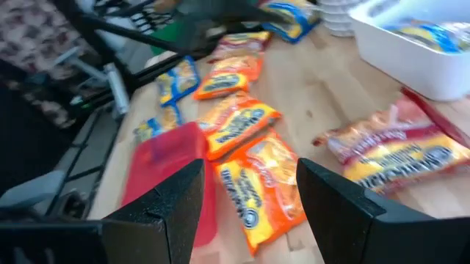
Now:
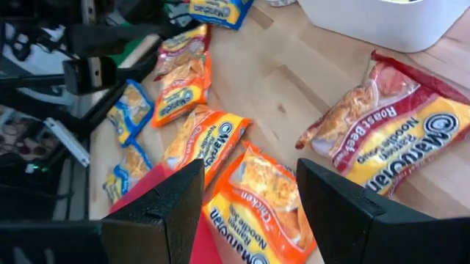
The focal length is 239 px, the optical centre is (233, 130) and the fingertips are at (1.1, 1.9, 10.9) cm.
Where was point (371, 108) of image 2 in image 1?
[386, 127]
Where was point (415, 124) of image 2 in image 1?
[417, 150]
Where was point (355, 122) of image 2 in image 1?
[369, 133]
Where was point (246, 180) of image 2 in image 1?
[262, 153]
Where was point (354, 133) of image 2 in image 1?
[364, 142]
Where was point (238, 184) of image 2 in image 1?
[254, 155]
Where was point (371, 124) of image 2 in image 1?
[381, 138]
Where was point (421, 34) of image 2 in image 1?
[447, 85]
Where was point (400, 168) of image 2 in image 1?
[393, 176]
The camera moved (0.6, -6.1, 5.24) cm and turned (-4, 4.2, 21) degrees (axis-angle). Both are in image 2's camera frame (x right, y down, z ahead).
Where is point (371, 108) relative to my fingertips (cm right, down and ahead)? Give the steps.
In image 1: (386, 127)
Lens distortion: small
Corrected for the turn = (386, 127) rotated by (4, -4.2, -21) degrees = (351, 61)
Shift in y = 61 − 108 = -47 px
Pixels from centre = 61 − 130 = -69 px
Depth = (focal length × move down − pixels from centre × move ahead) / shift = (239 × (-6.1) − (-69) × 5.24) / (-47) = (-1457.9 − (-361.56)) / (-47) = -1096.34 / (-47) = 23.3 cm
Right of the camera = (x − centre x) × depth / focal length = (371 − 233) × 23.3 / 239 = 13.5 cm
Down from the camera = (y − centre y) × depth / focal length = (108 − 130) × 23.3 / 239 = -2.1 cm
Offset = (right, down, depth) − fingertips = (13.5, -2.1, 23.3) − (1.1, 1.9, 10.9) = (12.4, -4.0, 12.4) cm
Is that point where the fingertips would close? no
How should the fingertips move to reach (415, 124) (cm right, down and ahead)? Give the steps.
In image 1: (417, 150)
Lens distortion: small
Corrected for the turn = (417, 150) rotated by (4, -4.2, -21) degrees = (384, 72)
Shift in y = 72 − 124 = -52 px
Pixels from centre = 72 − 130 = -58 px
Depth = (focal length × move down − pixels from centre × move ahead) / shift = (239 × (-6.1) − (-58) × 5.24) / (-52) = (-1457.9 − (-303.92)) / (-52) = -1153.98 / (-52) = 22.2 cm
Right of the camera ≈ 17.1 cm
Down from the camera ≈ -0.6 cm
Offset = (right, down, depth) − fingertips = (17.1, -0.6, 22.2) − (1.1, 1.9, 10.9) = (16.0, -2.5, 11.3) cm
Is that point where the fingertips would close? no
